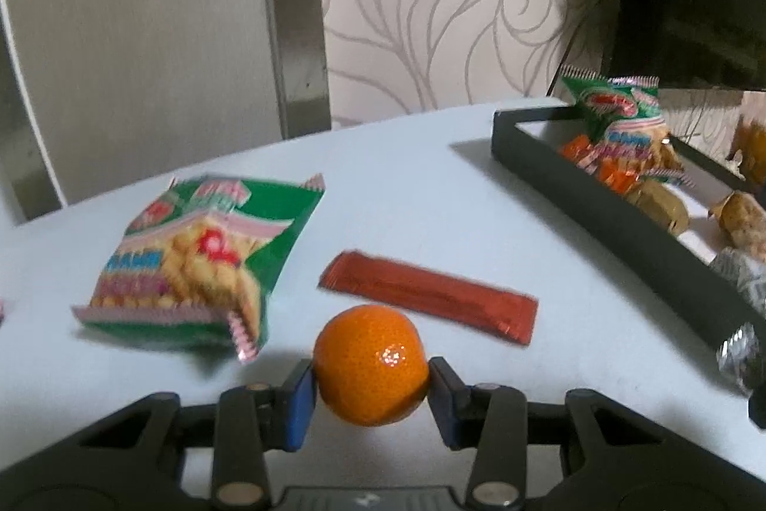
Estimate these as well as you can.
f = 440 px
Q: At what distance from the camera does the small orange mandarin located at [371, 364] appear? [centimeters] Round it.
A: The small orange mandarin located at [371, 364] sits about 13 cm away.
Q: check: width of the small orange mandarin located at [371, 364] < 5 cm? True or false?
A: True.
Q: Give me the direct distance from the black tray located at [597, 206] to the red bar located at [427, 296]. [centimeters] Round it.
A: Roughly 14 cm.
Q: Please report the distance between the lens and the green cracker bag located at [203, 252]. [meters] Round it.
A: I'd estimate 0.18 m.
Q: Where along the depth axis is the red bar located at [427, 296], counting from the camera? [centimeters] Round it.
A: Maybe 23 cm.
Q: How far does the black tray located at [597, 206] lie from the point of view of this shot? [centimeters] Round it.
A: 26 cm or so.
